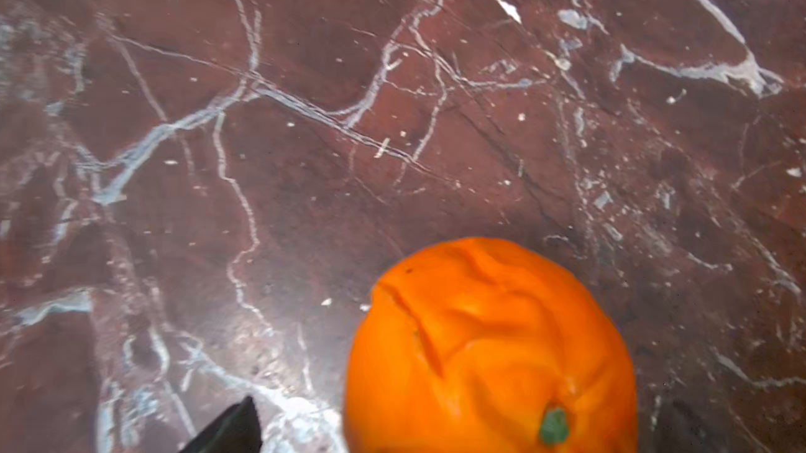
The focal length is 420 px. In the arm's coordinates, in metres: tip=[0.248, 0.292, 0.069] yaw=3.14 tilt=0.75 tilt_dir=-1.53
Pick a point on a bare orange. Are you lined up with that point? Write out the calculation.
Bare orange: at (490, 399)
Where the gripper would land, going straight down: (456, 425)
Offset right in the picture ~ 0.007 m
Offset up in the picture ~ 0.007 m
Picture right, in the arm's axes = (cos(yaw), sin(yaw)) = (cos(3.14), sin(3.14)) = (-1.000, 0.002)
Picture up, in the arm's axes = (-sin(yaw), cos(yaw)) = (-0.002, -1.000)
Move = offset right * picture right + offset up * picture up = 0.007 * (-1.000, 0.002) + 0.007 * (-0.002, -1.000) = (-0.007, -0.007) m
Goal = tip + move = (0.248, 0.292) + (-0.007, -0.007) = (0.241, 0.285) m
Length of the move = sqrt((-0.007)**2 + (-0.007)**2) = 0.010 m
Lined up (within 0.02 m)? 0.010 < 0.02, so yes
